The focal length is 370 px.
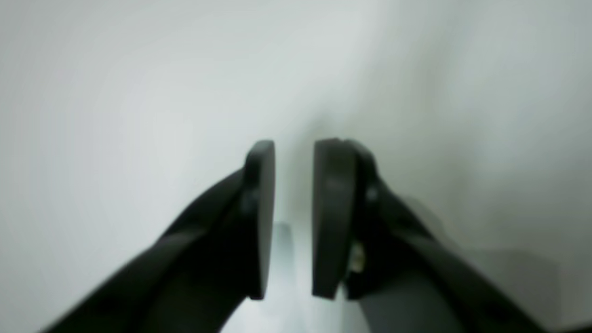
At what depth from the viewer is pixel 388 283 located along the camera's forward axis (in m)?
0.084

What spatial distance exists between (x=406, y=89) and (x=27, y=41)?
0.211 metres

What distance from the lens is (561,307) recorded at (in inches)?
6.98

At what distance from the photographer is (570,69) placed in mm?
186

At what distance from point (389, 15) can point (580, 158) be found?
122 millimetres

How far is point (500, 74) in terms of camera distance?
0.189m

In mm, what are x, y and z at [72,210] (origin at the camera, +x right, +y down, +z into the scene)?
(-122, 24, 204)

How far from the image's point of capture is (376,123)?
0.632ft

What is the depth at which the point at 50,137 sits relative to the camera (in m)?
0.208

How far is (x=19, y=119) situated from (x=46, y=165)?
0.100 ft

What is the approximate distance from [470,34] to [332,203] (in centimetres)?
15.2

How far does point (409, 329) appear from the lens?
0.244ft

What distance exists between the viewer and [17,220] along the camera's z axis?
0.207 metres

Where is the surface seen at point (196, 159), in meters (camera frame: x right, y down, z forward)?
(-0.053, -0.004, 0.200)

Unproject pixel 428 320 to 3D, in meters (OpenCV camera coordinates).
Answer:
(0.025, 0.029, 0.068)

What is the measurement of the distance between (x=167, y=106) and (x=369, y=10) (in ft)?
0.392

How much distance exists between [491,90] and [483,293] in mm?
155

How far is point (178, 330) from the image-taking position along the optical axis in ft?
0.225
